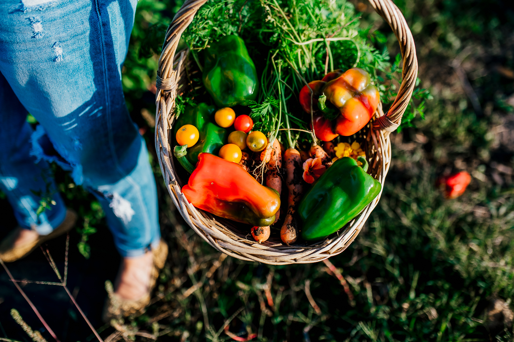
the carrot @ (293,194) camera depth (centimetres): 47
the dark green bell pepper @ (337,198) camera range (centimetres): 43
est. distance the carrot @ (293,194) to the red bell pepper @ (230,191) (centimetres): 9
farther one between the surface at (13,126) and the surface at (452,189): surface at (452,189)
the orange bell pepper @ (349,101) depth (from camera) (centimetres): 43
